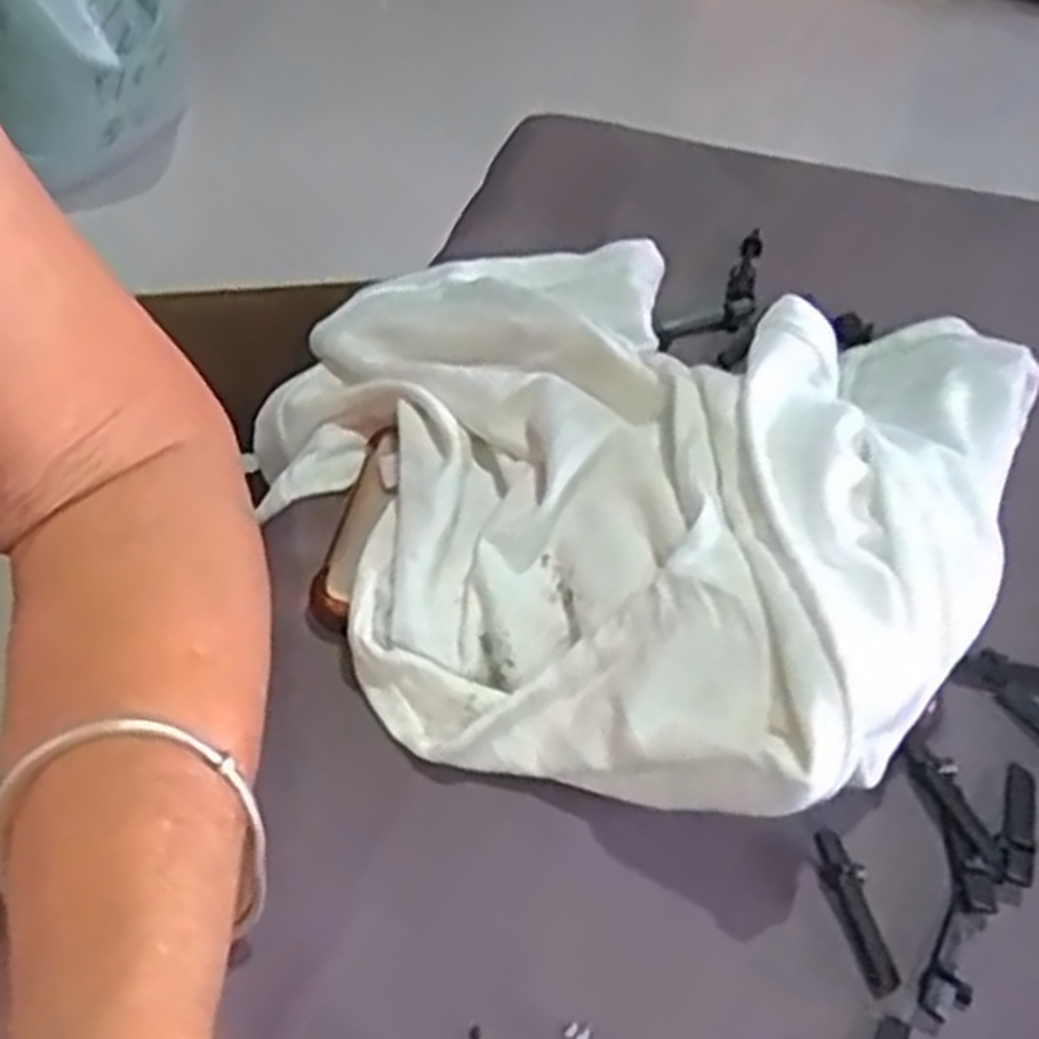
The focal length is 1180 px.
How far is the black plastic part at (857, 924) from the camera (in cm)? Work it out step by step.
Opposite edges: (820, 828), (893, 992)
Real span ≈ 4.1 cm
Span in the image = √((893 - 820)² + (992 - 828)²) = 180 px
Depth = focal length × real span / span in the image = 1180 × 4.1 / 180 = 26.9 cm
